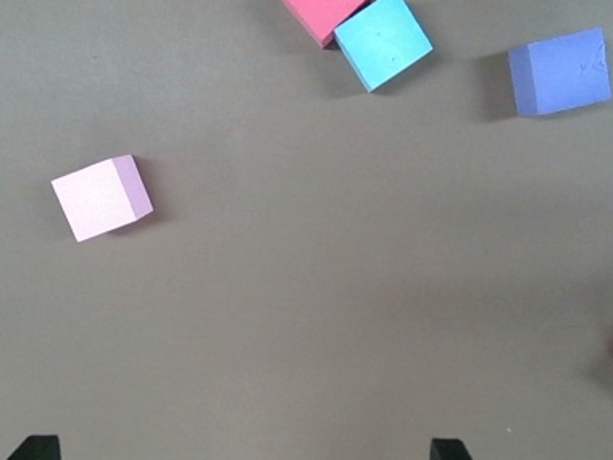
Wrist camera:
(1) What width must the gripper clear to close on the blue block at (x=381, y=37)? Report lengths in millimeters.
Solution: Close to 62 mm.
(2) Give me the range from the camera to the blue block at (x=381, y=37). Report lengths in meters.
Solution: 0.520 m, roughly.
